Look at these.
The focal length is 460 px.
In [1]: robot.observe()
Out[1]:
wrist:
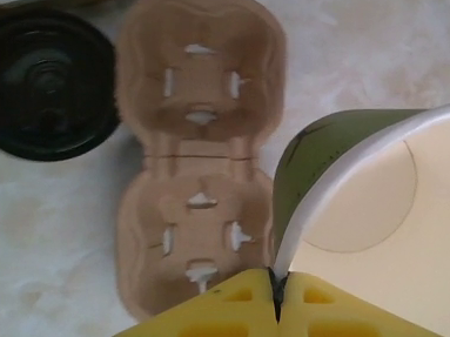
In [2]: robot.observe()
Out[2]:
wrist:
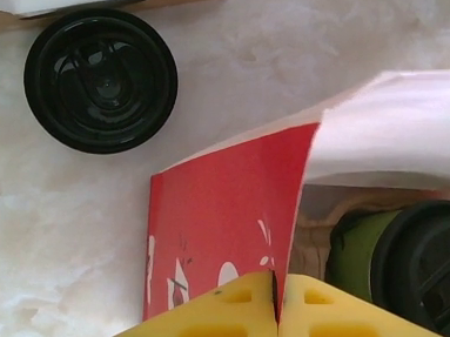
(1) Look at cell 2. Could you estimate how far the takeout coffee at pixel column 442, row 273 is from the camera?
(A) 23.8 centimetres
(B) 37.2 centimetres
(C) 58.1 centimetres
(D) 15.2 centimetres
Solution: A
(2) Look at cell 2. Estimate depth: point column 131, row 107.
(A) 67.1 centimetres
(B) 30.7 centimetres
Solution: B
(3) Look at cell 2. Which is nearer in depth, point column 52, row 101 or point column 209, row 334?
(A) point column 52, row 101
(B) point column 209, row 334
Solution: B
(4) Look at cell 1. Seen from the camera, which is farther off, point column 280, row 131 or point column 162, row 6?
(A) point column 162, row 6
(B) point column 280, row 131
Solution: B
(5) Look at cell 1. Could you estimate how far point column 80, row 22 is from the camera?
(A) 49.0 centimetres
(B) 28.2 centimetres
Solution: B
